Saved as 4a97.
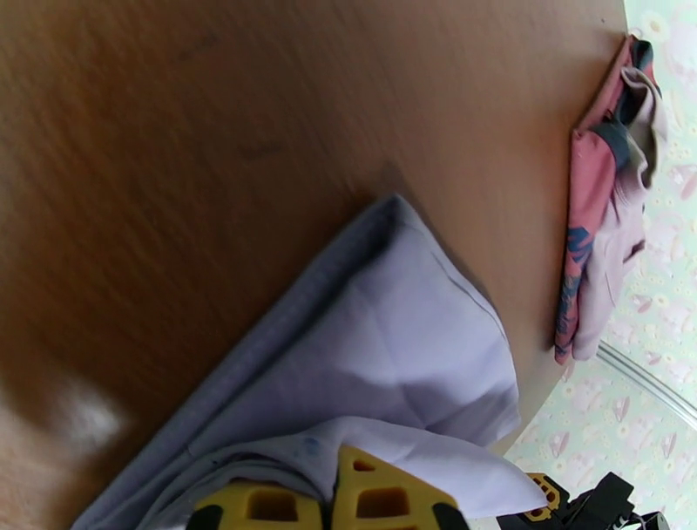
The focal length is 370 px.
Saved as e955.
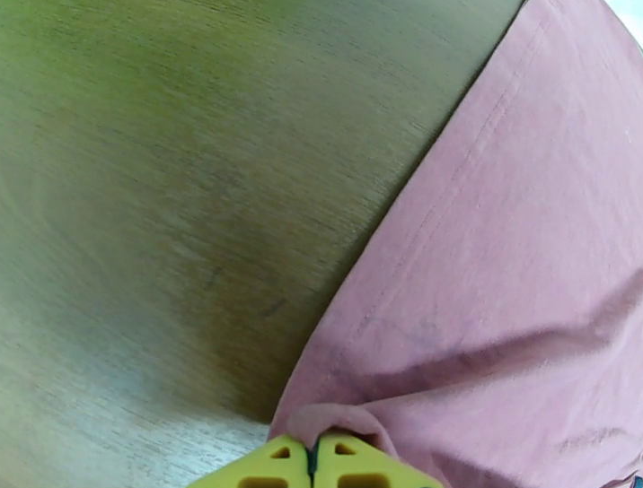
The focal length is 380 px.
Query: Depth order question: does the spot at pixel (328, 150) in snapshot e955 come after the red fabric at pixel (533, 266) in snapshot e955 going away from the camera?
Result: no
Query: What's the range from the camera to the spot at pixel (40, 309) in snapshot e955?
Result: approximately 108mm
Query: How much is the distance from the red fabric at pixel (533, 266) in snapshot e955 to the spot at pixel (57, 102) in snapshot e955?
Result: approximately 225mm
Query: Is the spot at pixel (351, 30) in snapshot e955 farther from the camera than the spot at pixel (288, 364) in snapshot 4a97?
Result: yes
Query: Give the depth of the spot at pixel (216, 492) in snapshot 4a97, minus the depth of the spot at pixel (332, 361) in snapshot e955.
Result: -74mm
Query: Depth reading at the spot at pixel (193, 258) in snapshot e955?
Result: approximately 125mm
